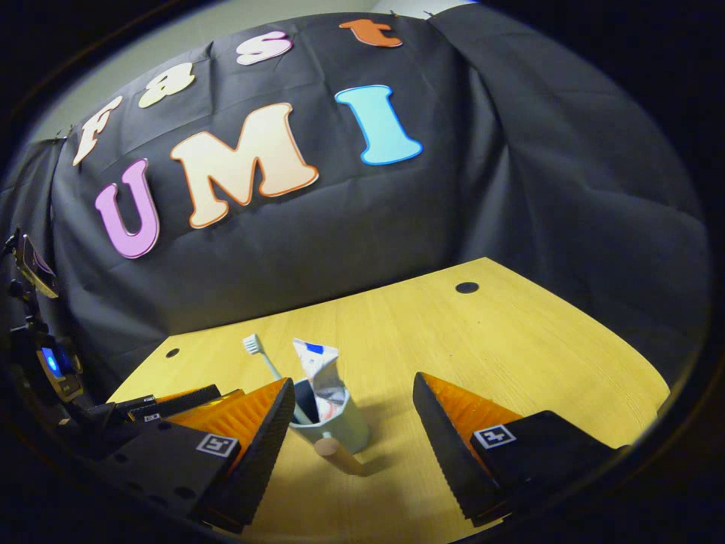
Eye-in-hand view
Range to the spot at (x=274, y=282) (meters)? 0.597m
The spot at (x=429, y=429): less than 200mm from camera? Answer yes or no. Yes
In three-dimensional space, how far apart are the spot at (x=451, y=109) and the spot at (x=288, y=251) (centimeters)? 67.5cm
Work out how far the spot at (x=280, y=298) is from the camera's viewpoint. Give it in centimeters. 61.4cm
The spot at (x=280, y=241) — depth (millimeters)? 564mm
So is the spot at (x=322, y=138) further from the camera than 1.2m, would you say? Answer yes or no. No
